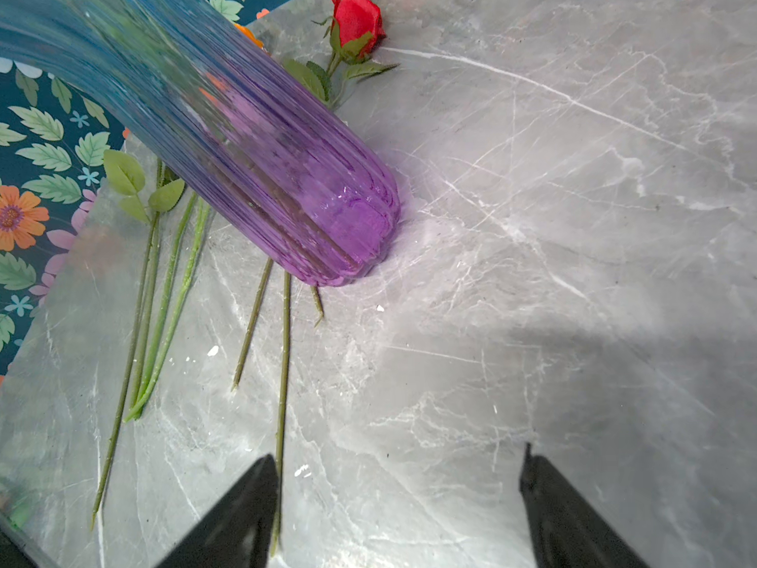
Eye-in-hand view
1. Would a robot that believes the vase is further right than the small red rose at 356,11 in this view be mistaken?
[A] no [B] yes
B
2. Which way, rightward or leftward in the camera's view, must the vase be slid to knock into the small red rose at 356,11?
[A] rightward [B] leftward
A
